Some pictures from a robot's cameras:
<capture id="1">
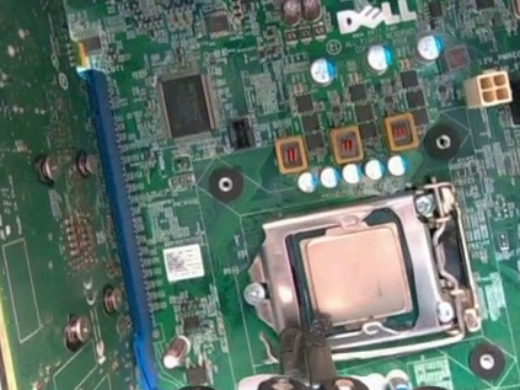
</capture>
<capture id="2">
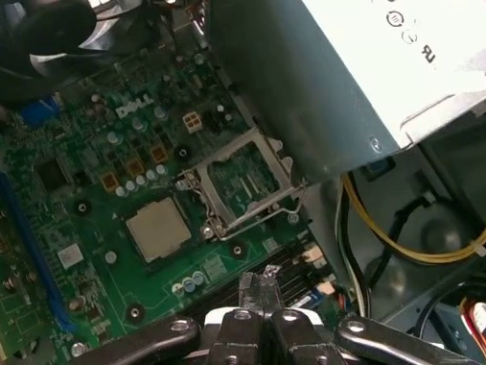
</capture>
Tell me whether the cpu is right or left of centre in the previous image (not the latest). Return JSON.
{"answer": "right"}

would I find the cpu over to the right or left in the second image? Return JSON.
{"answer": "left"}

